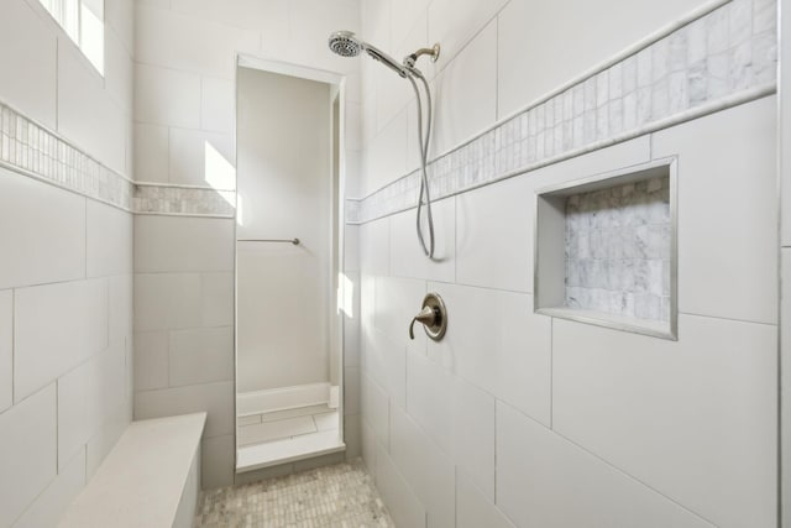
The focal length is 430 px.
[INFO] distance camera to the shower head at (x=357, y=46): 1292 mm.
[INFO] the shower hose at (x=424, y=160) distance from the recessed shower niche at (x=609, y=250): 635 mm.
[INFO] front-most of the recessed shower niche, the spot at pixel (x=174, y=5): The recessed shower niche.
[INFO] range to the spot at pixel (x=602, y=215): 882 mm.
